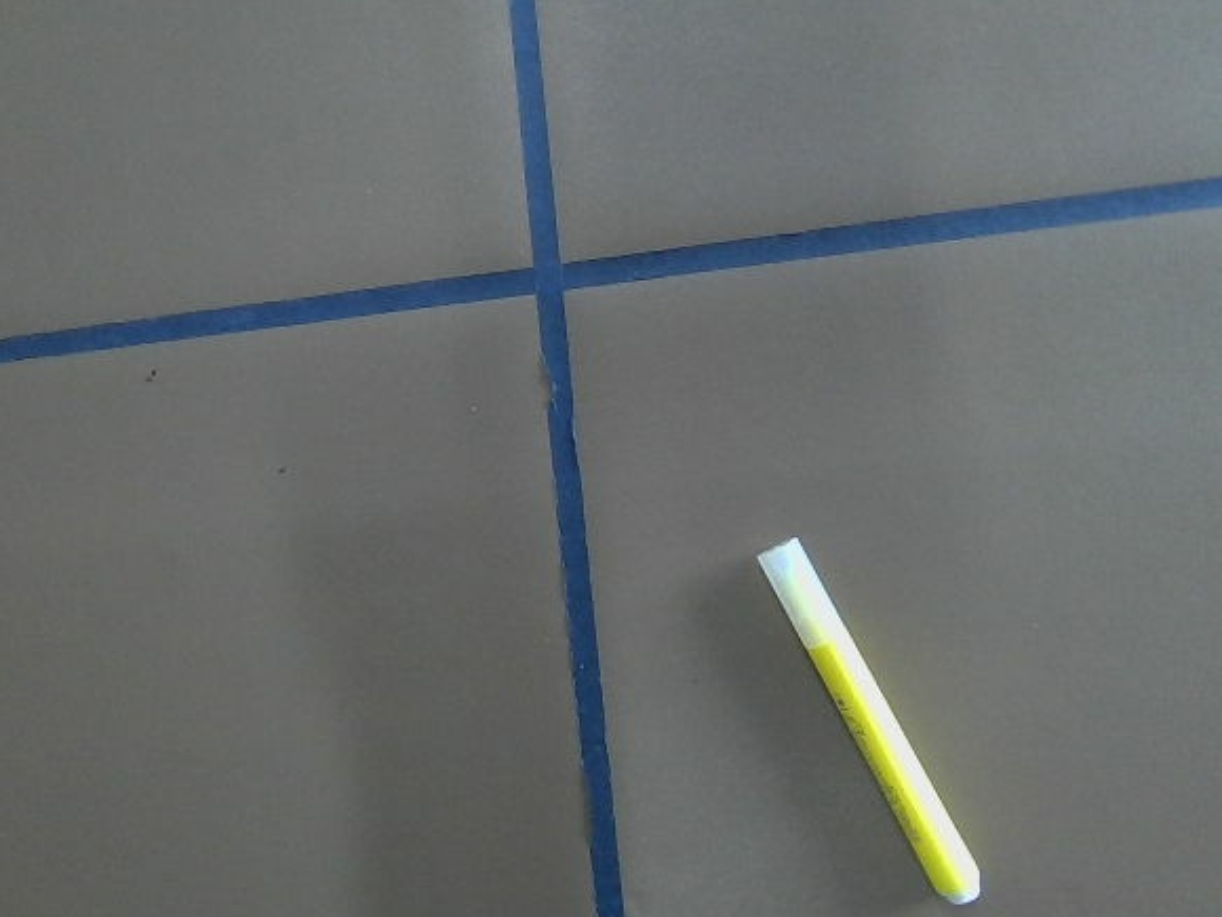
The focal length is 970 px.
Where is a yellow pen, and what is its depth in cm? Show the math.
Pixel: (866, 719)
Edge pixels: (778, 546), (969, 903)
Size in the image = √((969 - 778)² + (903 - 546)²) = 405 px
True size ≈ 13.7 cm
Depth = focal length · true size / size in the image = 970 · 13.7 / 405 = 32.8 cm
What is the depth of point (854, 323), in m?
0.35
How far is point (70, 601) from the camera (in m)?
0.38
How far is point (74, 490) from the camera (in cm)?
38.5
